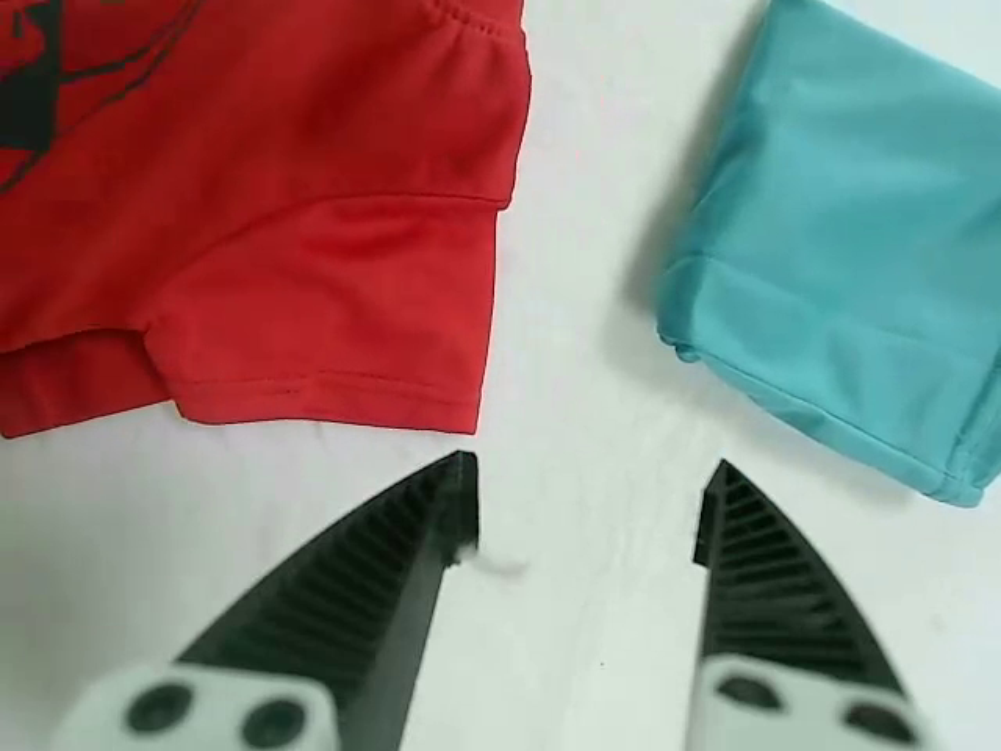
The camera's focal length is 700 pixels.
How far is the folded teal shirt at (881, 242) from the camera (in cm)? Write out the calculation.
Actual size ≈ 13.8 cm
Endpoints: (798, 430), (959, 70)
Size in the image = √((959 − 798)² + (430 − 70)²) = 394 px
Distance from the camera = focal length × actual size ÷ size in the image = 700 × 13.8 ÷ 394 = 24.5 cm
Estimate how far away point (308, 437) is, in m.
0.260
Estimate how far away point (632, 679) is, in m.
0.280
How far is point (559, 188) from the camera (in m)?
0.258
